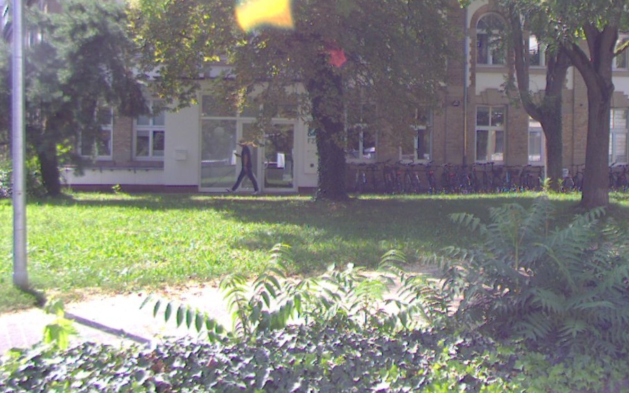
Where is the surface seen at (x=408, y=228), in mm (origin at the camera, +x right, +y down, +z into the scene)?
(1459, 471, 10451)

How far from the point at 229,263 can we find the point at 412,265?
2086mm

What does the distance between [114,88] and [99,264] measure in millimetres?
11455

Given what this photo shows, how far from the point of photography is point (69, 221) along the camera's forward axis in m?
12.1

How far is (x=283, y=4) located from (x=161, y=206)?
22.1 ft

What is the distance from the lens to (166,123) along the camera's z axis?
934 inches

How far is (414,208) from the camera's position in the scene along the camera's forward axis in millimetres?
13701

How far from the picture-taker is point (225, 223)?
11.3 meters

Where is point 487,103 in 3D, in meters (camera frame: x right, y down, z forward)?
(6.81, -3.50, 26.06)

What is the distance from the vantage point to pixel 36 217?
12.5m

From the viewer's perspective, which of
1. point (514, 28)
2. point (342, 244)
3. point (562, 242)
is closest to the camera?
point (562, 242)

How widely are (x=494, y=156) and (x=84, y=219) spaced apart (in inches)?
681

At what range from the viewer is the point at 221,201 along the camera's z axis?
16.5 meters

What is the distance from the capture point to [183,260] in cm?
829

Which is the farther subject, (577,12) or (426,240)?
(426,240)

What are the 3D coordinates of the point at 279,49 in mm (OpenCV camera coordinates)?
(-596, -2454, 11907)

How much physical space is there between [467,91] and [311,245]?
18004 mm

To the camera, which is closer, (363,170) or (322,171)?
(322,171)

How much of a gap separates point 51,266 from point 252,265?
2203mm

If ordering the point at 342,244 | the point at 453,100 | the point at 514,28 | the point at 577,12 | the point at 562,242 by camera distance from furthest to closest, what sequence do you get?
1. the point at 453,100
2. the point at 514,28
3. the point at 342,244
4. the point at 577,12
5. the point at 562,242

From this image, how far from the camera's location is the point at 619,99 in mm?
25358

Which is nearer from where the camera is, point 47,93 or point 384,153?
point 47,93

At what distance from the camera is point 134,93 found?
70.8 ft
